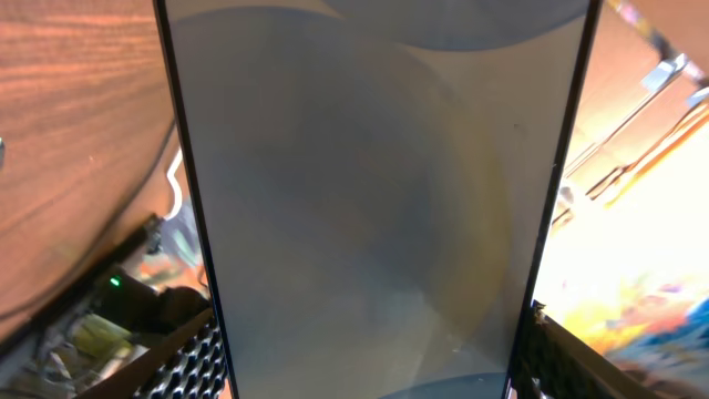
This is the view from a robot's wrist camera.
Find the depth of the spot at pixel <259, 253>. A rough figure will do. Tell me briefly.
8 centimetres.

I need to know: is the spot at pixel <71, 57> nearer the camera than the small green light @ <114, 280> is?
Yes.

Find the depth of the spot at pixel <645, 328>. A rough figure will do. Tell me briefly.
That's 118 centimetres.

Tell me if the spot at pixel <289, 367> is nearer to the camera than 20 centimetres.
Yes.

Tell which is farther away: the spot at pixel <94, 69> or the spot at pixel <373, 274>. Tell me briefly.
My answer is the spot at pixel <94, 69>.

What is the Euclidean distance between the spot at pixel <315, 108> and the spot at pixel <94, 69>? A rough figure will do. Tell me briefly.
28 centimetres

